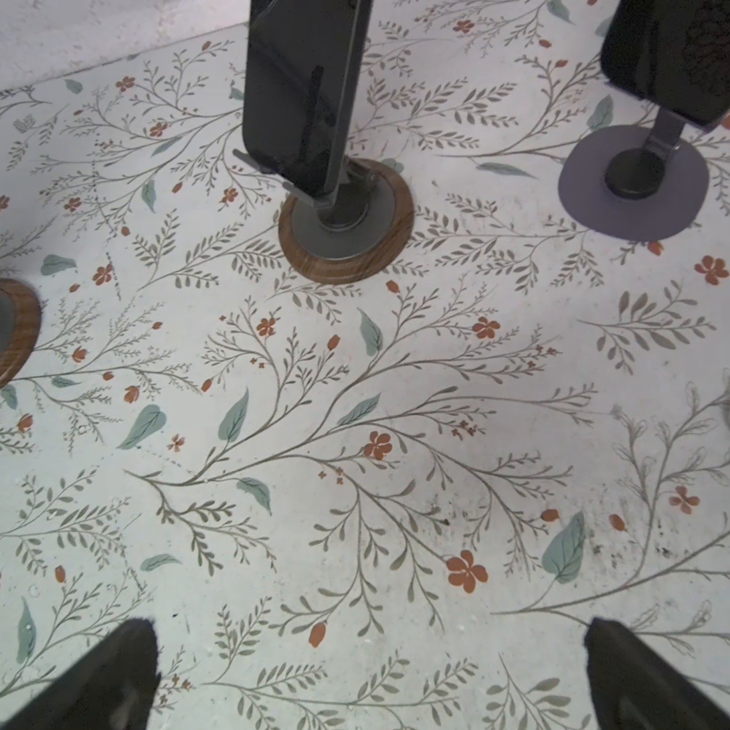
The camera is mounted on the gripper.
If the robot picked up the phone stand seen at column 634, row 174, it would carry it to the wood-based stand seen at column 308, row 243 by moving it to the left in the frame.
The wood-based stand seen at column 308, row 243 is the target; the vertical direction the dark phone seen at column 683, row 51 needs to travel in the image is down.
The wood-based stand seen at column 308, row 243, as compared with the dark phone, is found further to the left in the image.
Toward the dark phone, the phone stand seen at column 634, row 174 must move in the image in this vertical direction: up.
